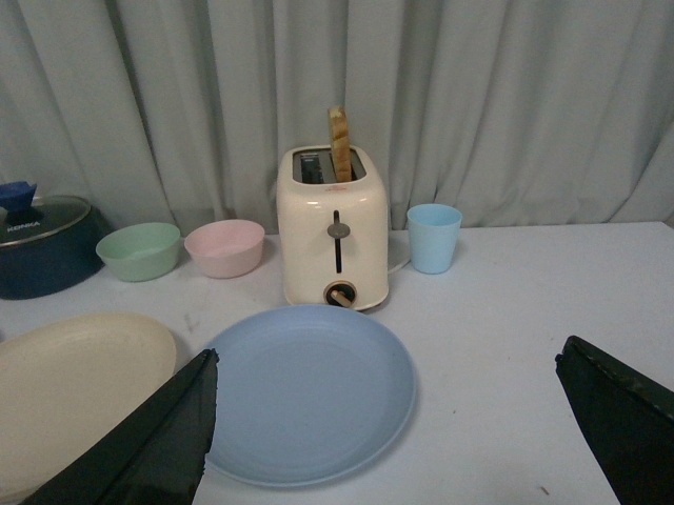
Of the surface at x=330, y=463 and the surface at x=219, y=258, which lies nearer to the camera?
The surface at x=330, y=463.
How much is the distance from the blue plate @ x=306, y=388 to the surface at x=219, y=258 (cm)? No need to be exact.
It's about 24 centimeters.
The blue plate @ x=306, y=388 — depth (cm)? No need to be exact.
That's 42 centimeters.
